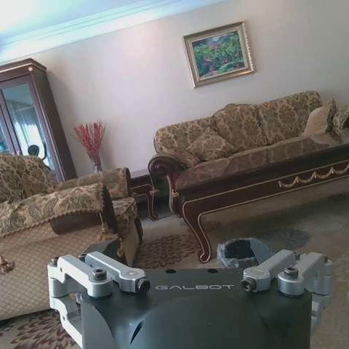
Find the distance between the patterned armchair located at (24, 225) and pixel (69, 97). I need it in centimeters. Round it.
about 263 cm
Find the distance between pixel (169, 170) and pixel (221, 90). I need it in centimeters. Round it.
about 145 cm
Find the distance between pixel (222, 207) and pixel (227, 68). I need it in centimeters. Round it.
about 245 cm
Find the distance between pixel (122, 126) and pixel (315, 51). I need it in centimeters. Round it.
about 262 cm
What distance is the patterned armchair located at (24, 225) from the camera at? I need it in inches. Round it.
about 53 in
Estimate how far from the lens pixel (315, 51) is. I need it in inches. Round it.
about 142 in
